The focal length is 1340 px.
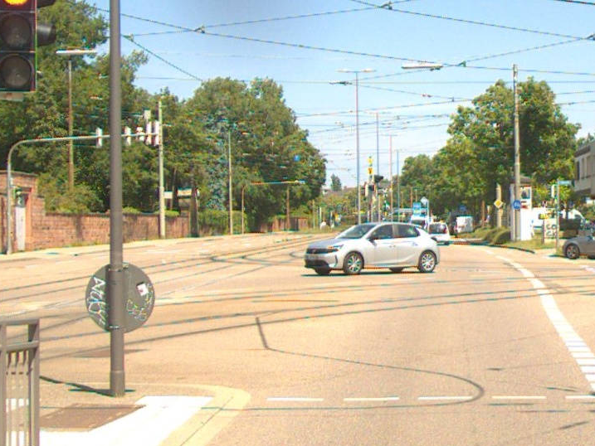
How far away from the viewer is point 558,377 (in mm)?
12960

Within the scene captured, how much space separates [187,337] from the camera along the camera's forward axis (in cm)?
1809

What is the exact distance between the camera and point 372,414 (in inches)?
428

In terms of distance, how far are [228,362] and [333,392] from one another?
289cm

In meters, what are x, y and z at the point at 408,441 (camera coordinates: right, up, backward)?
(0.79, -1.49, -9.57)

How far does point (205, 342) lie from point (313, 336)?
1496 millimetres

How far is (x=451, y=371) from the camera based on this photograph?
44.8 ft

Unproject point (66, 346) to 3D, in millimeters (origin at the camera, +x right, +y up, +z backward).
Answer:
(-2844, -1468, -17271)

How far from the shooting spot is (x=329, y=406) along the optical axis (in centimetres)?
1143

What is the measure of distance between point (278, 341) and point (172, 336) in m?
1.70

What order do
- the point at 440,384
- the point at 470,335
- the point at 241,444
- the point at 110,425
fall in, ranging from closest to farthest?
the point at 241,444, the point at 110,425, the point at 440,384, the point at 470,335

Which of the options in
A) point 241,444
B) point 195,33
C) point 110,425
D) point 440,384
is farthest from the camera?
point 195,33

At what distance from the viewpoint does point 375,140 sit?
65.8 m

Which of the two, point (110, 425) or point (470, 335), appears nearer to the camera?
point (110, 425)

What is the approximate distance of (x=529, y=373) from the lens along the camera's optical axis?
43.8 ft

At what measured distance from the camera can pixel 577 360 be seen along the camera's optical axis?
1447cm

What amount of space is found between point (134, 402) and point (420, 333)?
289 inches

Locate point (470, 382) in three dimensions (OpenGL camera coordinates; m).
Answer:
(1.65, -1.46, -12.72)

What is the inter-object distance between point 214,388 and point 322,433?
272 cm

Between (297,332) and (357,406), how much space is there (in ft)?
24.4

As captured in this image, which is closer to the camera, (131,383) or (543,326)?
(131,383)

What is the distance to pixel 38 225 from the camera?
74077mm

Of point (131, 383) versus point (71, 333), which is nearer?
point (131, 383)
